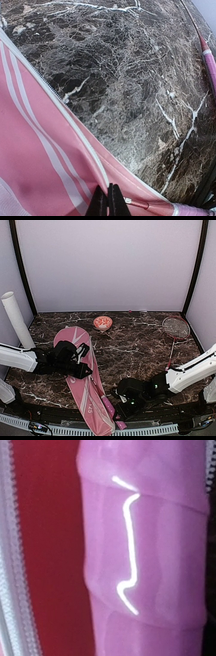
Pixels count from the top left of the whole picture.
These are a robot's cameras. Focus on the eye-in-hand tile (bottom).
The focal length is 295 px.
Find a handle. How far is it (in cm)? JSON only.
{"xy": [139, 600], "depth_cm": 5.6}
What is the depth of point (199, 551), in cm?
5.7
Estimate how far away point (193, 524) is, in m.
0.05
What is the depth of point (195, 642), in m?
0.06
